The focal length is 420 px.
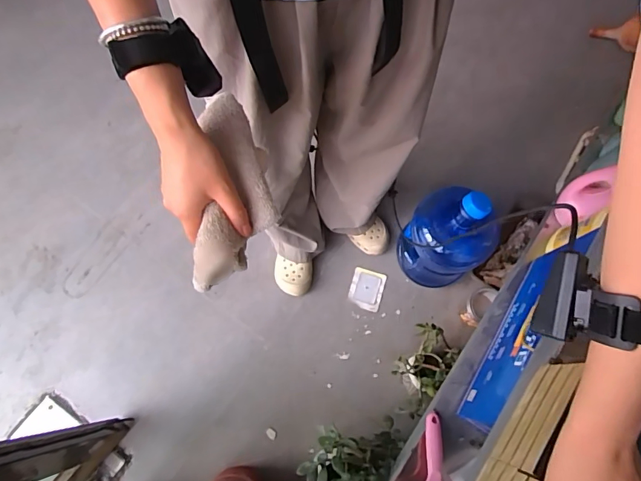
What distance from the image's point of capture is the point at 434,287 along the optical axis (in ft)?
3.880

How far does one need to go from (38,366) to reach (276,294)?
0.644m

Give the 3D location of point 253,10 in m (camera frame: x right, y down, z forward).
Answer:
(-0.070, -0.241, 0.443)

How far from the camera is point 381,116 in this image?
0.704m

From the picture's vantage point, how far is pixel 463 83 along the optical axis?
1420 mm

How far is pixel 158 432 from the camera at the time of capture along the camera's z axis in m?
1.064

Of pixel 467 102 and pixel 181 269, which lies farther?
pixel 467 102

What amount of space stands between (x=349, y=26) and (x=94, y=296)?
100.1 centimetres

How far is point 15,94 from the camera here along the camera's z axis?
1364 mm

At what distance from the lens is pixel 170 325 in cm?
117.2

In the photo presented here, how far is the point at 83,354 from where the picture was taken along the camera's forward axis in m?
1.123

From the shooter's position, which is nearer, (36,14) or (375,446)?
(375,446)

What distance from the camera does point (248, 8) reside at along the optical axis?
1.441 ft

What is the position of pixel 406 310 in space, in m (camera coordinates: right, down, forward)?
(0.237, 0.194, 1.163)

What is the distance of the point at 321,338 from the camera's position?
112.3cm

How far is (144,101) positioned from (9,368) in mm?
1076

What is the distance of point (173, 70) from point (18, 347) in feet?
3.583

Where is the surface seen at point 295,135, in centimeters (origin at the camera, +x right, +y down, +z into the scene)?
(-4.0, -16.8, 67.2)

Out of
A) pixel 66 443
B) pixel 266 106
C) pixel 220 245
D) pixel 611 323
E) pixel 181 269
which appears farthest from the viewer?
pixel 181 269

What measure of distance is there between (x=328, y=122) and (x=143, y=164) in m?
0.755

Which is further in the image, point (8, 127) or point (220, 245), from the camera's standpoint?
point (8, 127)

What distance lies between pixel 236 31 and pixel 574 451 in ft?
1.705

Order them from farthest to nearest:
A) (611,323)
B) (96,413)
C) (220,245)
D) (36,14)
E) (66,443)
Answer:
(36,14) → (96,413) → (66,443) → (220,245) → (611,323)
